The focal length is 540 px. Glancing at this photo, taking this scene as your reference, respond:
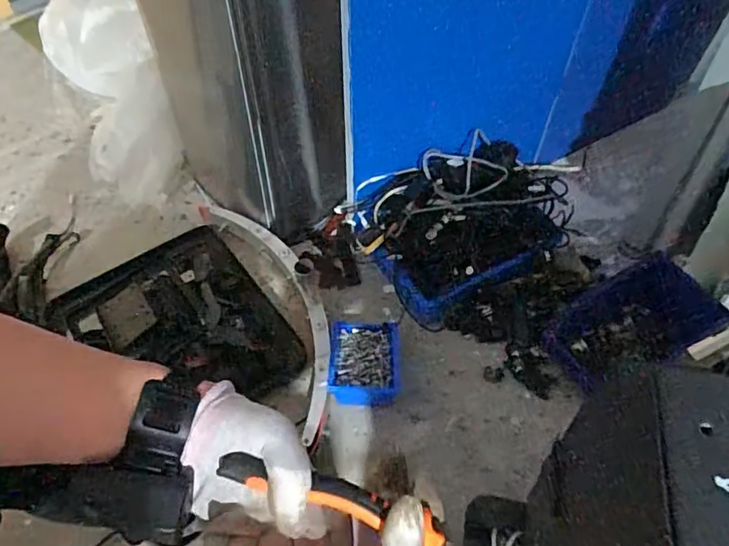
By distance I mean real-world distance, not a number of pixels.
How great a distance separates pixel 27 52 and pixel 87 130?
0.334m

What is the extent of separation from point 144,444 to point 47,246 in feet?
2.911

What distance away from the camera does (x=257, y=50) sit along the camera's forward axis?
0.959 meters

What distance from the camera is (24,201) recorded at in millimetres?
1108

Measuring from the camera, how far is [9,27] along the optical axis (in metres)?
1.505

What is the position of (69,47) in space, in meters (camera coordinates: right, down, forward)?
(-0.597, -0.458, 1.043)

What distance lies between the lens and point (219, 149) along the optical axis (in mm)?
1116

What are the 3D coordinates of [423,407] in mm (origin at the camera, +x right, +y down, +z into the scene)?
(91, 207, 846)

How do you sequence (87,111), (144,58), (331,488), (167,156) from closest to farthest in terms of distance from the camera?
(331,488)
(144,58)
(167,156)
(87,111)

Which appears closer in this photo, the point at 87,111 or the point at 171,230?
the point at 171,230

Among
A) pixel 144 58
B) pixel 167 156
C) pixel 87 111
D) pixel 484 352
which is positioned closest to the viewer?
pixel 484 352

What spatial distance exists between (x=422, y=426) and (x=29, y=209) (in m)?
0.906

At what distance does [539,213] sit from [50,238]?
0.927 meters

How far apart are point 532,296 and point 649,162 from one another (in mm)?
392

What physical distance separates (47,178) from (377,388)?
0.858 meters

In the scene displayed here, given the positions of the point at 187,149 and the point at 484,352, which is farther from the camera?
the point at 187,149

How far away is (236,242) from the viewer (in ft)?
3.356

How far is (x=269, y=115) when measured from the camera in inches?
41.43

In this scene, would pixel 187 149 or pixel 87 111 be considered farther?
pixel 87 111

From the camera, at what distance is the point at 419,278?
0.916 m

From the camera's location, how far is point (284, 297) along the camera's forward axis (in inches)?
37.28

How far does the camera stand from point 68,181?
3.642 ft

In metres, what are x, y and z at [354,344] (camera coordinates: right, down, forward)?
(-0.017, 0.113, 0.866)
